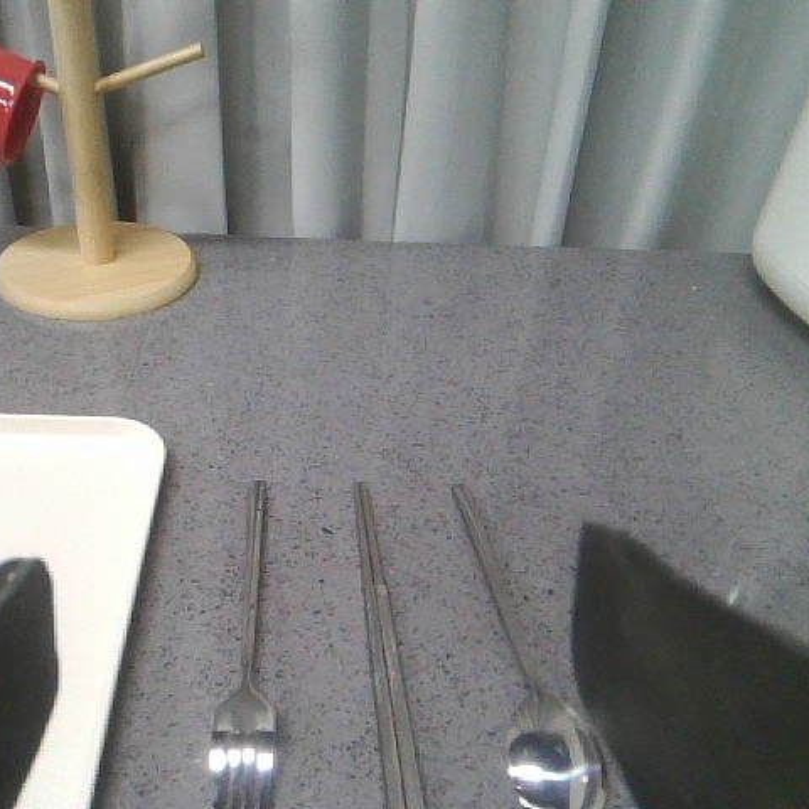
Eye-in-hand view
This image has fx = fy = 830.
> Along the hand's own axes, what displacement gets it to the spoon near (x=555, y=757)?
9.2 centimeters right / 17.7 centimeters down / 15.4 centimeters forward
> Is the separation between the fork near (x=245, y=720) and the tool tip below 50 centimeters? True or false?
true
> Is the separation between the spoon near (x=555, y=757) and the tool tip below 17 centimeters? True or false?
false
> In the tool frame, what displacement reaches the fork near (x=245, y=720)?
2.8 centimeters left / 16.9 centimeters down / 16.4 centimeters forward
